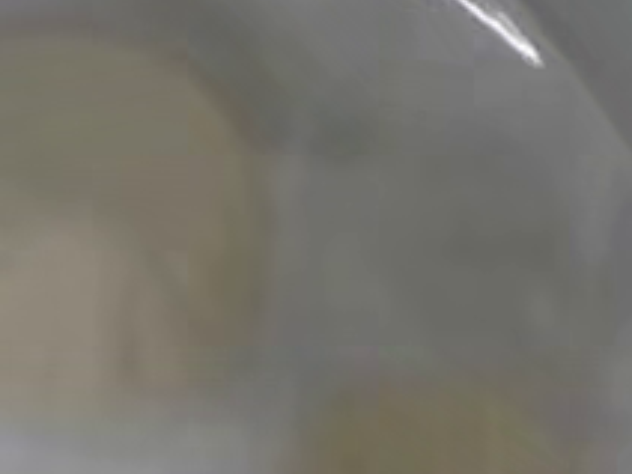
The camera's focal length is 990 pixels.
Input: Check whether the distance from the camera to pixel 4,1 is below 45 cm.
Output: yes
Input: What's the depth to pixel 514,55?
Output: around 23.2 cm
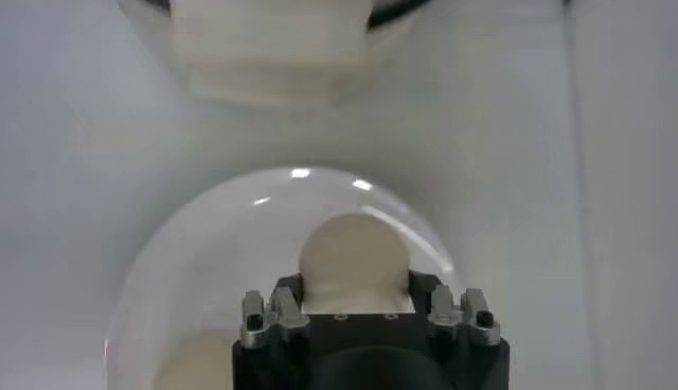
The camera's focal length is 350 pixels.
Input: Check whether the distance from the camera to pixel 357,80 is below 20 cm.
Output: no
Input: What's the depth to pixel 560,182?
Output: around 38.2 cm
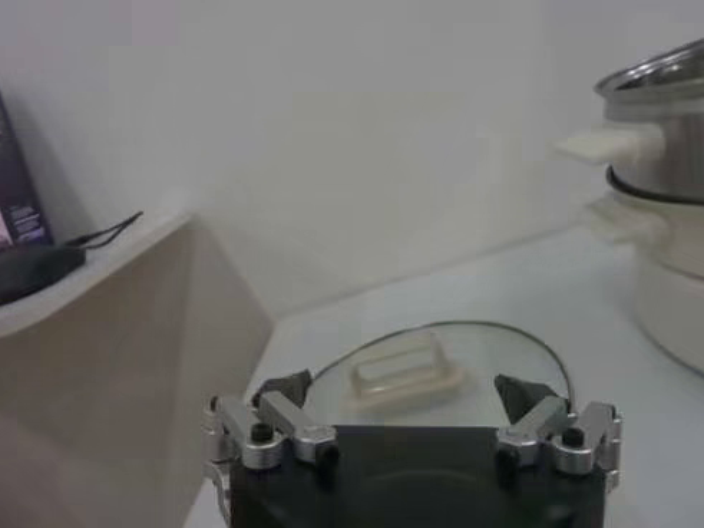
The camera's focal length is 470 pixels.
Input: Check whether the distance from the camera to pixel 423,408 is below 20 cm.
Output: no
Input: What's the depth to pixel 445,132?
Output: around 63.2 cm
